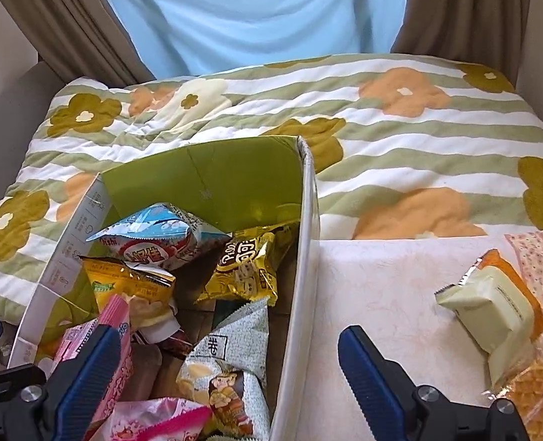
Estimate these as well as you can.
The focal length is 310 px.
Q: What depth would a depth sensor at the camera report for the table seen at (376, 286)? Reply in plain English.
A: About 304 millimeters.
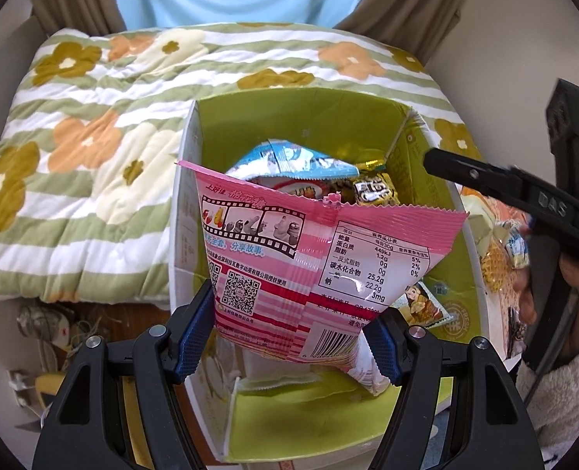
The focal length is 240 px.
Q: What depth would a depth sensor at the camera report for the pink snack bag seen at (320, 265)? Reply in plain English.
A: About 85 millimeters.
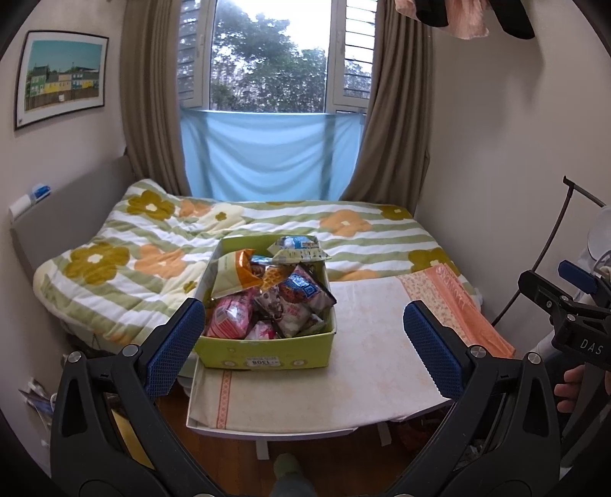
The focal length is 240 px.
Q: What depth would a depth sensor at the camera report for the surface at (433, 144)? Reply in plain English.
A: About 1351 millimeters.
